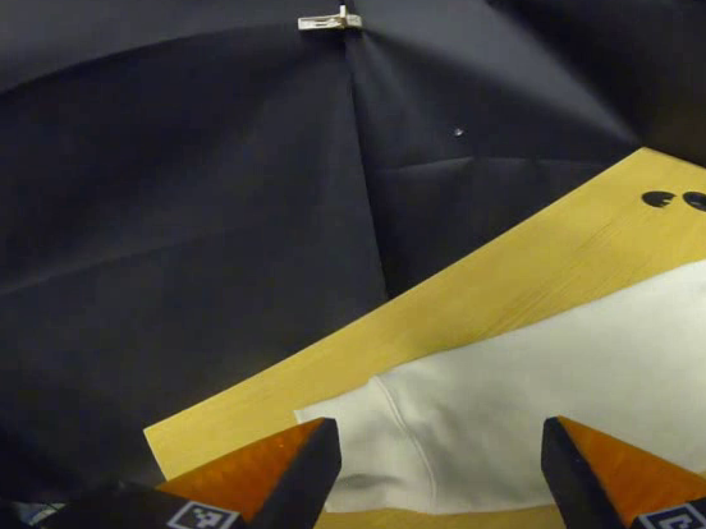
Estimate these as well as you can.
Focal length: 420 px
(1) What's the distance to the garment @ <640, 390> from the camera position, in meters?
Solution: 0.208
(2) The spot at <681, 214> vs the spot at <700, 293>, which is nearer the lens?
Solution: spot at <700, 293>
(3) Is the spot at <257, 509> set back farther from the camera than the spot at <686, 352>? Return a boolean.
Solution: False
(4) Which one is closer up, the spot at <258, 504> or the spot at <427, 521>?
Solution: spot at <258, 504>
(5) Based on this photo, what's the distance between the garment @ <640, 390> and the spot at <681, 214>, in meters?
Solution: 0.285
(6) What's the range from the camera to the spot at <505, 353>, in meters?
Solution: 0.261
